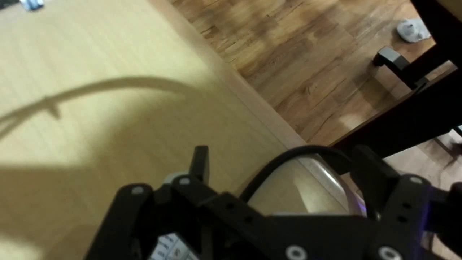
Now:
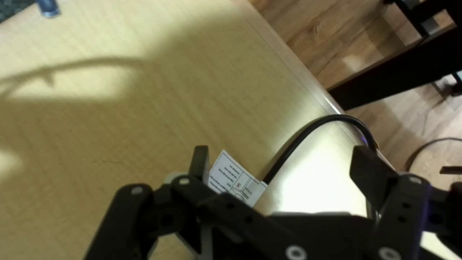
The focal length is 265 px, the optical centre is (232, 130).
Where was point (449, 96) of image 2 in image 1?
[459, 156]
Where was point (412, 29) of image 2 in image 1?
[406, 89]
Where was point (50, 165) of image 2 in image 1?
out of view
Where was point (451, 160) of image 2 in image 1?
out of view
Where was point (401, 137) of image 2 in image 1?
hidden
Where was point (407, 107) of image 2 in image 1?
[416, 167]
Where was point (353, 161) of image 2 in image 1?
moved
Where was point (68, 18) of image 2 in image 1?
out of view
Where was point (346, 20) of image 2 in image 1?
[339, 81]
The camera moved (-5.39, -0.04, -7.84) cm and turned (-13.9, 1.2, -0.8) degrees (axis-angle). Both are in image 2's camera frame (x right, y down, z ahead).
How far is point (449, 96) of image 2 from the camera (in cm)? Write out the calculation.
Match in image 1: (459, 156)
Lens distortion: small
Corrected for the turn = (459, 156) rotated by (13.9, -1.2, 0.8) degrees = (451, 95)
Parallax in x = 451 - 449 = 2 px, too small to triangulate
Estimated depth: about 131.0 cm
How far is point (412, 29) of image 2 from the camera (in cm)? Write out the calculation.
Match in image 1: (406, 89)
Lens distortion: small
Corrected for the turn = (406, 89) rotated by (13.9, -1.2, 0.8) degrees = (411, 23)
Parallax in y = 23 - 29 = -6 px, too small to triangulate
Estimated depth: about 130.2 cm
